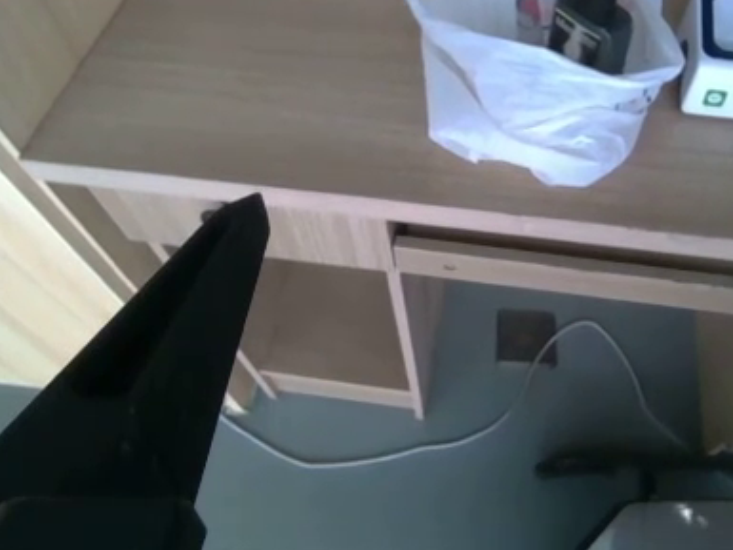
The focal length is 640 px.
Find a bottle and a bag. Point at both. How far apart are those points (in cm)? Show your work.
Bottle: pixel (591, 25), depth ≈ 48.3 cm
Bag: pixel (532, 111), depth ≈ 46.9 cm
Difference in the image plane ≈ 8.3 cm
Depth difference = 48.3 - 46.9 = 1.4 cm
Total distance = sqrt(difference in the image plane^2 + depth difference^2) = sqrt(8.3^2 + 1.4^2) = 8.4 cm
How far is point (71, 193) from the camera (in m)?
0.596
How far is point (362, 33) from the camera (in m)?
0.623
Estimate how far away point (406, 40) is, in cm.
61.7
